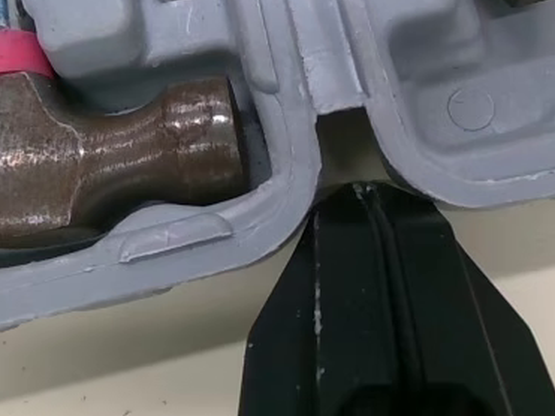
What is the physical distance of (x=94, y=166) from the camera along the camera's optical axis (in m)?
0.091

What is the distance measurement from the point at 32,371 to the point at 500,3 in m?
0.104

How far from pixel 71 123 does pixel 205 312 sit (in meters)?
0.038

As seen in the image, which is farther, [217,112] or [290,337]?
[217,112]

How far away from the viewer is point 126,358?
103 millimetres

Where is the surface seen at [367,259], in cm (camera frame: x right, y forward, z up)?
(1.1, 7.4, -0.6)

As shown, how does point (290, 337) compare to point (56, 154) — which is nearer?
point (290, 337)

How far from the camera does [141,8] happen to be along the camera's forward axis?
98 mm

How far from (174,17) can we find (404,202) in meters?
0.050

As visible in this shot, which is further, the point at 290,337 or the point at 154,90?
the point at 154,90

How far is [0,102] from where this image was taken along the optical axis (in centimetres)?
9.4

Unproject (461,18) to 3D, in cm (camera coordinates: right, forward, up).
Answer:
(3.1, 9.5, 3.2)

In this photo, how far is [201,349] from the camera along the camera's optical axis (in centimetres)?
10.3

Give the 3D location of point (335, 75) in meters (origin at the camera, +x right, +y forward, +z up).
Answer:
(0.009, 0.089, 0.021)

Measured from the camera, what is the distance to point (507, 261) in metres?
0.095

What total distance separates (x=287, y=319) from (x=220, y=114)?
3.6 cm

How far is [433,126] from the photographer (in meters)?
0.100

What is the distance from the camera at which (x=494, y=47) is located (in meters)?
0.100

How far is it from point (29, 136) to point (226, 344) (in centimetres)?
4.7

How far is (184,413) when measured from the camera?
0.331ft

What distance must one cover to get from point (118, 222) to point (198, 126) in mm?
19
